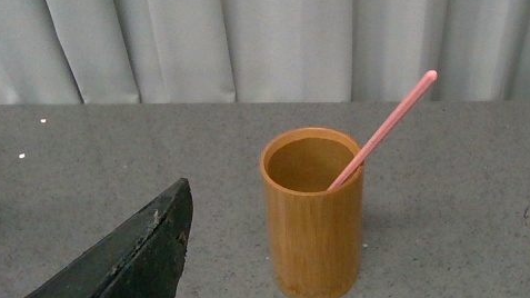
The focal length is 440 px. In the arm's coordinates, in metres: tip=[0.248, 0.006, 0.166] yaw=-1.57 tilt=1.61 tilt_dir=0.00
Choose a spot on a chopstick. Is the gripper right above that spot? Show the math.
Chopstick: at (382, 132)
Spot straight below the gripper: below the picture
Error right in the picture ~ 0.028 m
Error up in the picture ~ 0.186 m
Picture right, in the arm's axes = (cos(yaw), sin(yaw)) = (cos(-1.57), sin(-1.57)) = (0.001, -1.000)
Picture up, in the arm's axes = (-sin(yaw), cos(yaw)) = (1.000, 0.001)
Move = error right * picture right + error up * picture up = 0.028 * (0.001, -1.000) + 0.186 * (1.000, 0.001) = (0.186, -0.028) m
Goal = tip + move = (0.248, 0.006) + (0.186, -0.028) = (0.434, -0.022) m
Length of the move = sqrt(0.186**2 + (-0.028)**2) = 0.188 m
Lined up (within 0.02 m)? 0.188 >= 0.02, so no
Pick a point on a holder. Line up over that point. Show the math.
Holder: at (312, 241)
Spot straight below the gripper: below the picture
Error right in the picture ~ -0.025 m
Error up in the picture ~ 0.166 m
Picture right, in the arm's axes = (cos(yaw), sin(yaw)) = (cos(-1.57), sin(-1.57)) = (0.001, -1.000)
Picture up, in the arm's axes = (-sin(yaw), cos(yaw)) = (1.000, 0.001)
Move = error right * picture right + error up * picture up = -0.025 * (0.001, -1.000) + 0.166 * (1.000, 0.001) = (0.166, 0.025) m
Goal = tip + move = (0.248, 0.006) + (0.166, 0.025) = (0.414, 0.031) m
Length of the move = sqrt(0.166**2 + 0.025**2) = 0.168 m
Lined up before moving (within 0.02 m)? 0.168 >= 0.02, so no
